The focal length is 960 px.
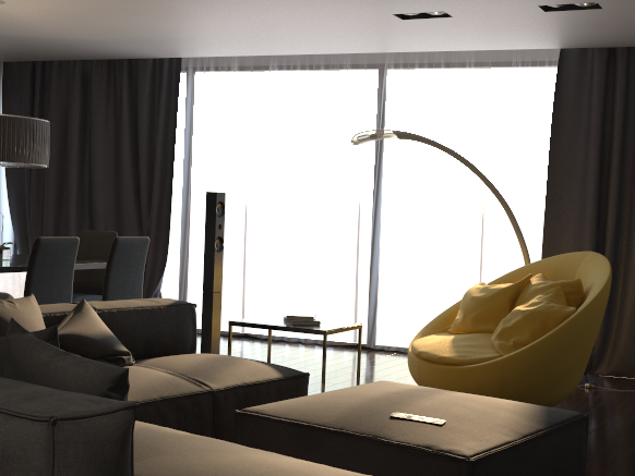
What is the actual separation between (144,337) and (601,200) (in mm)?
4035

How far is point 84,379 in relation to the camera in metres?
2.62

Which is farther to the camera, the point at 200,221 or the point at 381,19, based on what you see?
the point at 200,221

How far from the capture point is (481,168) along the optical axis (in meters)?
7.97

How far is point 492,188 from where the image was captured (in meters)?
6.78

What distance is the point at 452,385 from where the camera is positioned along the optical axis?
543cm

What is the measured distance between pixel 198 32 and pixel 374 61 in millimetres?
1752

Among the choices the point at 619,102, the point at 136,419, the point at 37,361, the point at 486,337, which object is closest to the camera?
the point at 37,361

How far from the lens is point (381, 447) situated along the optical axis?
3.36 m

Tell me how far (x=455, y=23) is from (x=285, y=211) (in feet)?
8.94

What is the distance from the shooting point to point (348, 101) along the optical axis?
8.39 m

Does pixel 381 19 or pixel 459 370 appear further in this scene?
pixel 381 19

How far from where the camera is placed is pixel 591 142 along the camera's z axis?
7.25 metres

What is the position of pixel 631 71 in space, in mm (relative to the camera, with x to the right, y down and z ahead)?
(2384, -1267, 7248)

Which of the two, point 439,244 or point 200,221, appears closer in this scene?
point 439,244

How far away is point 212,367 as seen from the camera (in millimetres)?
4464

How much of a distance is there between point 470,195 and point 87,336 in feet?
14.6

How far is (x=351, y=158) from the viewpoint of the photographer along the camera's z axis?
8.42 metres

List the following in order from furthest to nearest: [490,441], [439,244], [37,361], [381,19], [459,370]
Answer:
[439,244] > [381,19] > [459,370] > [490,441] > [37,361]

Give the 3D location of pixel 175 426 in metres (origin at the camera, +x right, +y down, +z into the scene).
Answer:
(-0.59, 0.78, 3.95)

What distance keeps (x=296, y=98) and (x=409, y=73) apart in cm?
107

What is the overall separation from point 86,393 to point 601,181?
18.3 ft

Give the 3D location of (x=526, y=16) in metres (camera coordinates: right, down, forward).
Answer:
(1.35, -1.43, 6.19)
